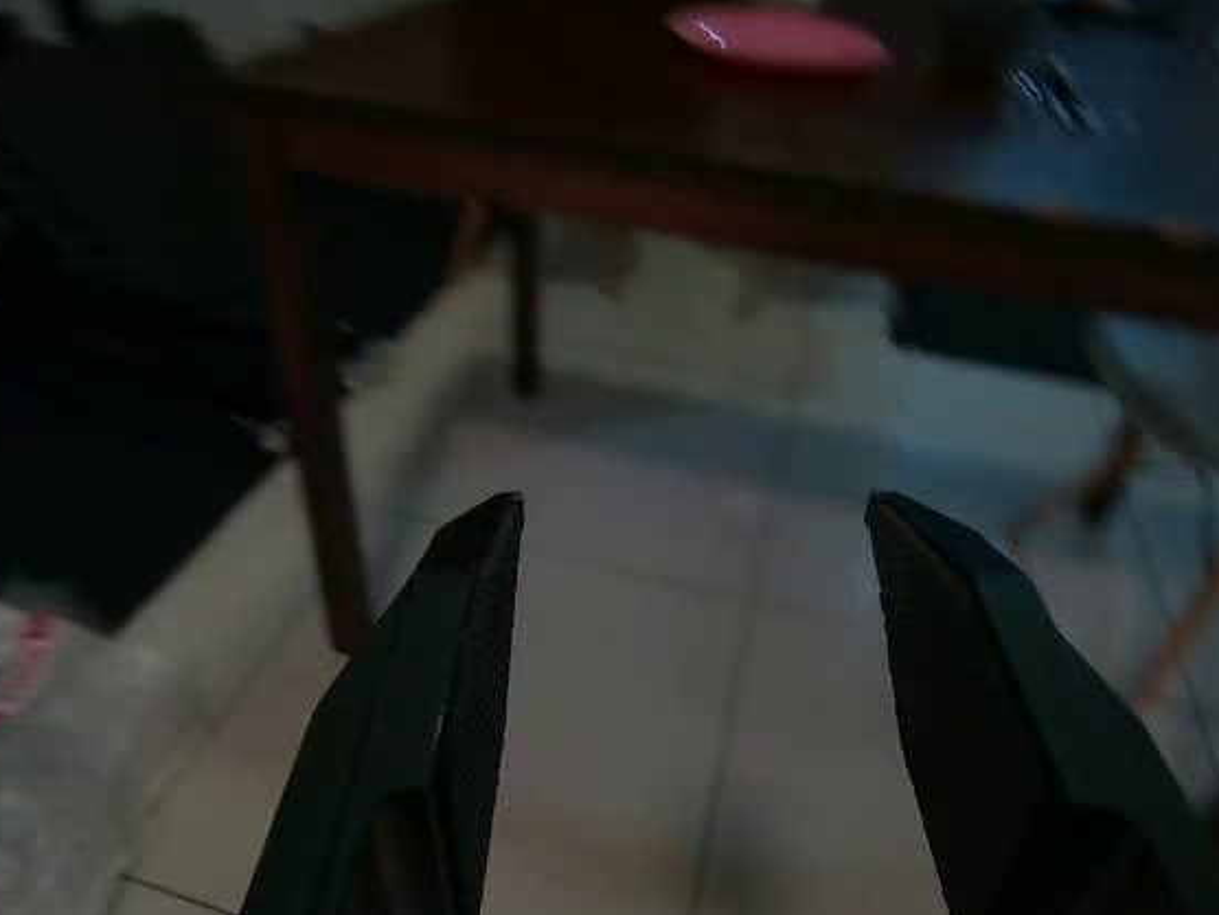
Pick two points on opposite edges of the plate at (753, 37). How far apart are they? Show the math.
Real size ~ 21.3 cm
Endpoints: (670, 28), (888, 53)
Size in pixels = sqrt((888 - 670)**2 + (53 - 28)**2) = 219 px
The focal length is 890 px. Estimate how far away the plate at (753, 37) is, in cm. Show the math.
Depth = focal length * real size / size in pixels = 890 * 21.3 / 219 = 86.6 cm
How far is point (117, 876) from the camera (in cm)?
78.4
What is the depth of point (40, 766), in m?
0.777
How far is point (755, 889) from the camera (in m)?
0.845
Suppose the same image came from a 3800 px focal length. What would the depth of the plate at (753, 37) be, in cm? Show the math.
Depth = focal length * real size / size in pixels = 3800 * 21.3 / 219 = 369.6 cm
